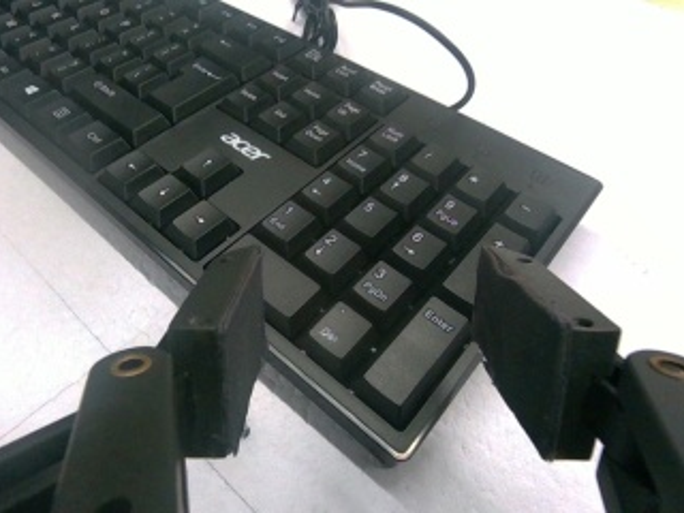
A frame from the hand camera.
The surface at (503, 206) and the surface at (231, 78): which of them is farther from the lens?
surface at (231, 78)

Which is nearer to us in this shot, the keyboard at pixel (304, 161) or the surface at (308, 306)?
surface at (308, 306)

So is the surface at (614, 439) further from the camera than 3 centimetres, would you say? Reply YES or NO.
YES.

